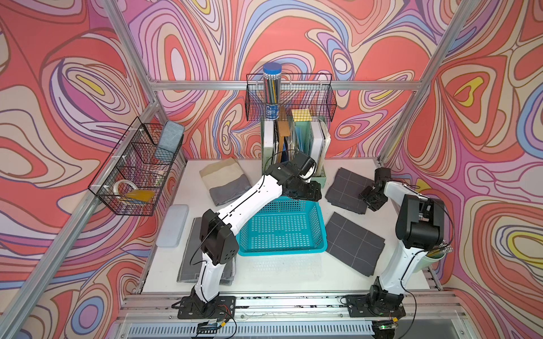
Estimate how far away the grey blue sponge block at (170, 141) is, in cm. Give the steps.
Real size ≈ 15.4 cm
Opposite edges: (164, 160), (175, 122)
Size in the image = sqrt((175 - 164)^2 + (160 - 122)^2) = 40 px
Focal length ≈ 210 px
Depth = focal length * real size / size in the image = 210 * 15.4 / 40 = 80.8 cm
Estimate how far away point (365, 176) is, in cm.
112.7
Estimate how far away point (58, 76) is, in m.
0.534
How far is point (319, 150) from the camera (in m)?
0.996
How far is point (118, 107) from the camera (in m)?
0.748
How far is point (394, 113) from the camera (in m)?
1.053
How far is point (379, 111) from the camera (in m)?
1.036
